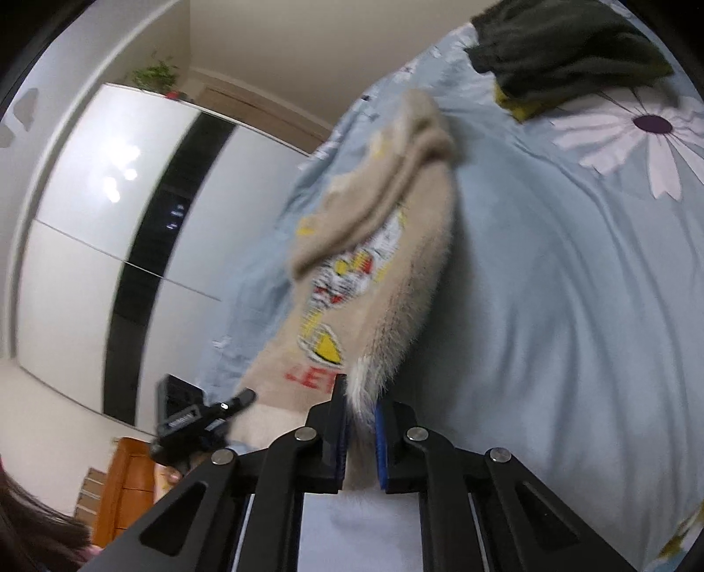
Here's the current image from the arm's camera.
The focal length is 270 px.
Judging by eye, the spot at pixel (253,162) is 1.3 meters from the camera.
The nearer to the camera, of the spot at pixel (138,329) and the spot at pixel (298,129), is the spot at pixel (138,329).
Seen from the camera, the spot at pixel (224,217) lies at a depth of 1.4 meters.
The distance from the camera to the spot at pixel (203,188) is 1.3 meters.
